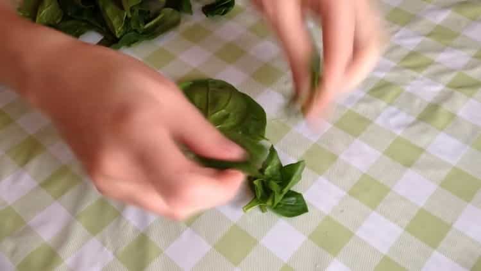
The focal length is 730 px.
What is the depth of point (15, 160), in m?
0.49
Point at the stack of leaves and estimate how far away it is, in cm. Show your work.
Pixel: (253, 140)
Edge pixels: (202, 79), (297, 215)
Span in the image = √((297 − 202)² + (215 − 79)²) = 166 px
Physical span ≈ 10.5 cm
Depth = focal length × physical span / span in the image = 730 × 10.5 / 166 = 46.2 cm
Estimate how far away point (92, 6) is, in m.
0.56
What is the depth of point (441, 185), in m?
0.47
